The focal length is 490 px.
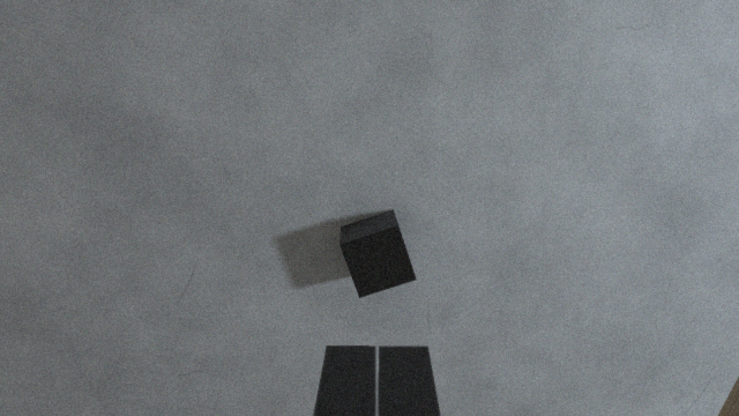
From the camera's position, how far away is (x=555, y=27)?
0.280m

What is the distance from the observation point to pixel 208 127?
0.945 feet

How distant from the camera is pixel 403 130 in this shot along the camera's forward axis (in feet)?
0.960

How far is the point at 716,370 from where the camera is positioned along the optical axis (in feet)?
1.135

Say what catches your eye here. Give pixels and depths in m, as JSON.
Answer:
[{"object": "block", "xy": [375, 253], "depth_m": 0.276}]

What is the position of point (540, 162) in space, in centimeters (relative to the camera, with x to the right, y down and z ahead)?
(10.5, -2.8, 30.1)

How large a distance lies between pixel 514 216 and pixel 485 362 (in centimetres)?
10.5

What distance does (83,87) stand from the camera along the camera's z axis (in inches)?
11.00

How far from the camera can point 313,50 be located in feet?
0.914

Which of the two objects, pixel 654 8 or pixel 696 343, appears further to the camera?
pixel 696 343

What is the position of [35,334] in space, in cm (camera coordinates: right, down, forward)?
(-21.8, 8.3, 31.9)

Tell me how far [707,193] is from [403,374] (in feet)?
0.952

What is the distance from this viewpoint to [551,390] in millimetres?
345

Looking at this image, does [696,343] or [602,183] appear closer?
[602,183]

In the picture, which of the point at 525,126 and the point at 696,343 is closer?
the point at 525,126

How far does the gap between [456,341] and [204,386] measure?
175 millimetres

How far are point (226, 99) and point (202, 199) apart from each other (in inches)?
2.46

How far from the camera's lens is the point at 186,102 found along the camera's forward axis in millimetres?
284
